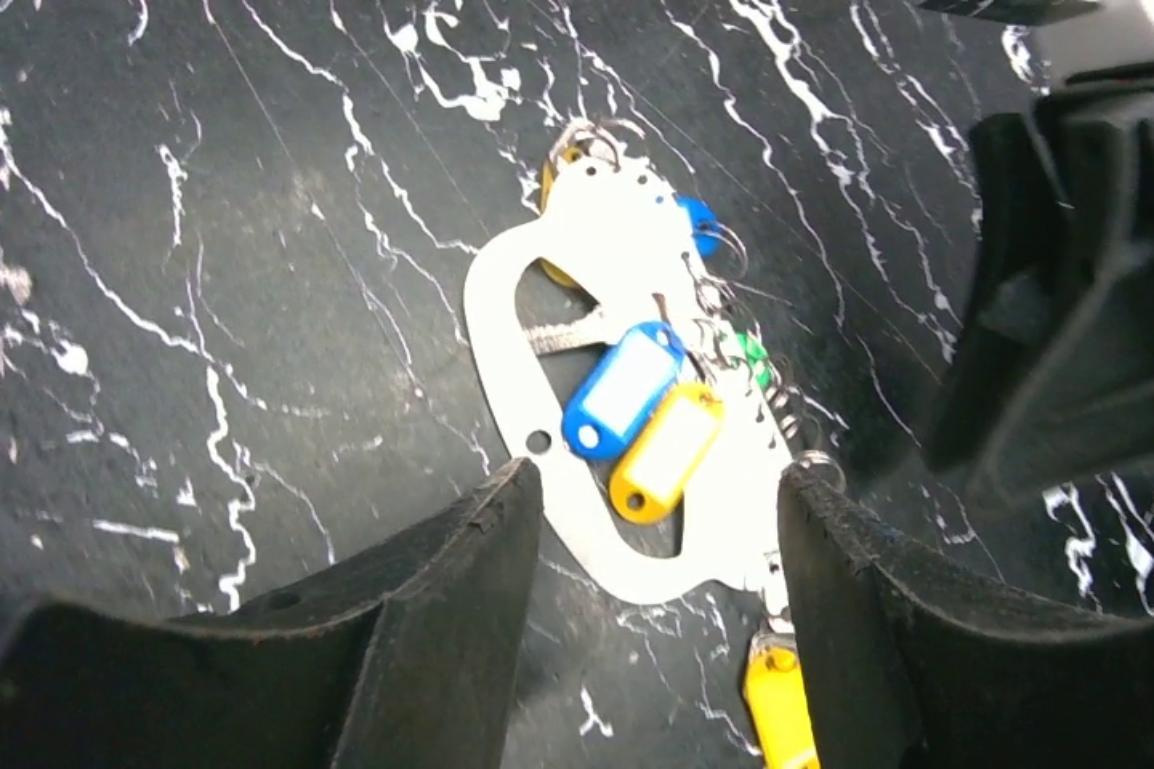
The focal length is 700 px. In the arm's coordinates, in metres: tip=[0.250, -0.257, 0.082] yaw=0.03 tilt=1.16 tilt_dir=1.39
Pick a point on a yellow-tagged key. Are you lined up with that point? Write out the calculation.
Yellow-tagged key: at (653, 471)
Where the gripper would land if it went straight down: (563, 497)
Offset right in the image ~ 0.026 m
Offset up in the image ~ 0.008 m
Image right, in the arm's axes = (cos(yaw), sin(yaw)) = (cos(0.03), sin(0.03)) = (1.000, 0.030)
Image up, in the arm's axes = (-sin(yaw), cos(yaw)) = (-0.030, 1.000)
Move = offset right * image right + offset up * image up = 0.026 * (1.000, 0.030) + 0.008 * (-0.030, 1.000) = (0.026, 0.009) m
Target = tip + move = (0.250, -0.257) + (0.026, 0.009) = (0.276, -0.248) m
Distance to move = sqrt(0.026**2 + 0.009**2) = 0.028 m
Lined up (within 0.02 m)? 0.028 >= 0.02, so no
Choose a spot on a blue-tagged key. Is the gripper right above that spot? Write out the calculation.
Blue-tagged key: at (611, 407)
Where the gripper would land if it went straight down: (563, 497)
Offset right in the image ~ 0.011 m
Offset up in the image ~ 0.026 m
Image right, in the arm's axes = (cos(yaw), sin(yaw)) = (cos(0.03), sin(0.03)) = (1.000, 0.030)
Image up, in the arm's axes = (-sin(yaw), cos(yaw)) = (-0.030, 1.000)
Move = offset right * image right + offset up * image up = 0.011 * (1.000, 0.030) + 0.026 * (-0.030, 1.000) = (0.010, 0.026) m
Target = tip + move = (0.250, -0.257) + (0.010, 0.026) = (0.260, -0.231) m
Distance to move = sqrt(0.010**2 + 0.026**2) = 0.028 m
Lined up (within 0.02 m)? 0.028 >= 0.02, so no
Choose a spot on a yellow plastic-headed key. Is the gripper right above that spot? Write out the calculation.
Yellow plastic-headed key: at (776, 697)
Where the gripper would land if it went straight down: (563, 497)
Offset right in the image ~ 0.071 m
Offset up in the image ~ -0.061 m
Image right, in the arm's axes = (cos(yaw), sin(yaw)) = (cos(0.03), sin(0.03)) = (1.000, 0.030)
Image up, in the arm's axes = (-sin(yaw), cos(yaw)) = (-0.030, 1.000)
Move = offset right * image right + offset up * image up = 0.071 * (1.000, 0.030) + (-0.061) * (-0.030, 1.000) = (0.073, -0.059) m
Target = tip + move = (0.250, -0.257) + (0.073, -0.059) = (0.323, -0.316) m
Distance to move = sqrt(0.073**2 + (-0.059)**2) = 0.094 m
Lined up (within 0.02 m)? 0.094 >= 0.02, so no
